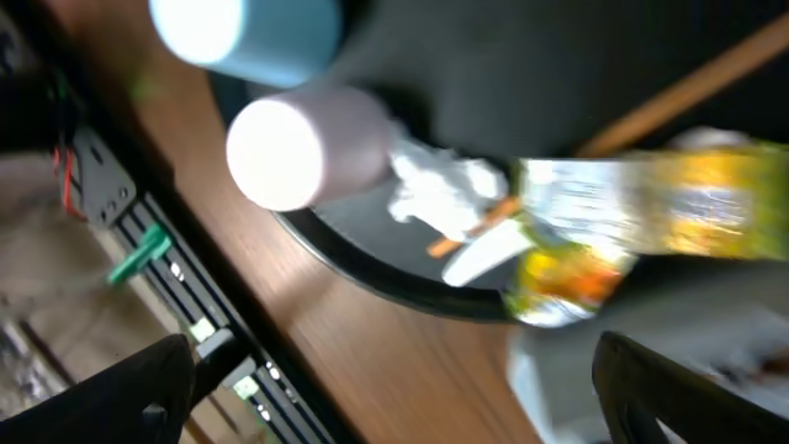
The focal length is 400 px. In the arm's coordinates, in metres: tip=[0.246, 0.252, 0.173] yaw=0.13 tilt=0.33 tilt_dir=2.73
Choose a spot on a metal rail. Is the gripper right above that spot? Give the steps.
Metal rail: pixel (162, 264)
Spot straight below the gripper: (464, 215)
Offset right in the image: about -0.255 m
Offset up in the image: about -0.069 m
Image right, in the arm's axes = (cos(yaw), sin(yaw)) = (cos(0.13), sin(0.13)) = (0.992, 0.130)
Image up, in the arm's axes = (-sin(yaw), cos(yaw)) = (-0.130, 0.992)
Move = offset right * image right + offset up * image up = -0.255 * (0.992, 0.130) + (-0.069) * (-0.130, 0.992) = (-0.244, -0.102) m
Goal = tip + move = (0.246, 0.252) + (-0.244, -0.102) = (0.002, 0.150) m
Length of the move = sqrt((-0.244)^2 + (-0.102)^2) = 0.264 m
Lined up (within 0.02 m)? 0.264 >= 0.02, so no
